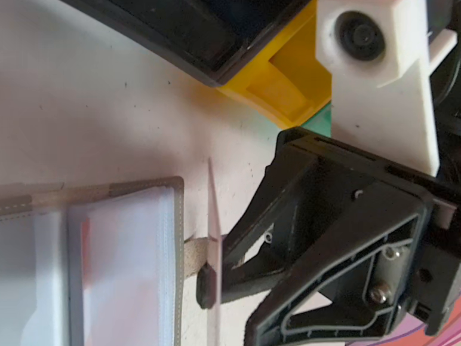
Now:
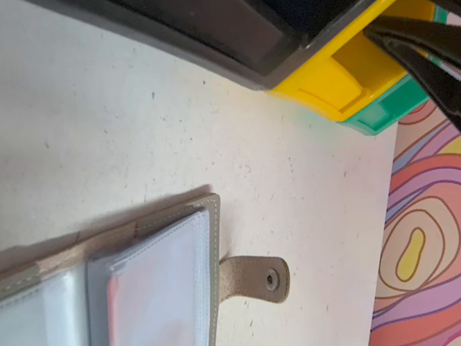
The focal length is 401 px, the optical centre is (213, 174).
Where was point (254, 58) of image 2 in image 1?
[206, 54]
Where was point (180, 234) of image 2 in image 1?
[145, 200]
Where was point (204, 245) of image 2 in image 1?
[168, 218]
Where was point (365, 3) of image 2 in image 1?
[289, 13]
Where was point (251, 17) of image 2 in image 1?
[199, 18]
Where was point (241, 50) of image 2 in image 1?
[194, 46]
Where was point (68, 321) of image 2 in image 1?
[53, 250]
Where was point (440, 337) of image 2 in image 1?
out of view
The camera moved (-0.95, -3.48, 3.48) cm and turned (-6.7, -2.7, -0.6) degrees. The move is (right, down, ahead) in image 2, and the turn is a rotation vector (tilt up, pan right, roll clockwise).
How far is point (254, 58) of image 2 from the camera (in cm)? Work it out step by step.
Match in image 1: (206, 54)
Lens distortion: small, but non-square pixels can throw off triangulation
Depth by eye ≈ 15.1 cm
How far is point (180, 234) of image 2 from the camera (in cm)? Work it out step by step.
Match in image 1: (145, 200)
Lens distortion: small
Without the rotation = (145, 200) rotated by (6.7, 2.7, 0.6) degrees = (164, 152)
Disparity in y = 152 - 234 = -82 px
Pixels from centre = 152 - 174 = -22 px
Depth = (focal length * move down - pixels from centre * move ahead) / disparity = (401 * (-3.48) - (-22) * 3.48) / (-82) = (-1395.48 - (-76.56)) / (-82) = -1318.92 / (-82) = 16.1 cm
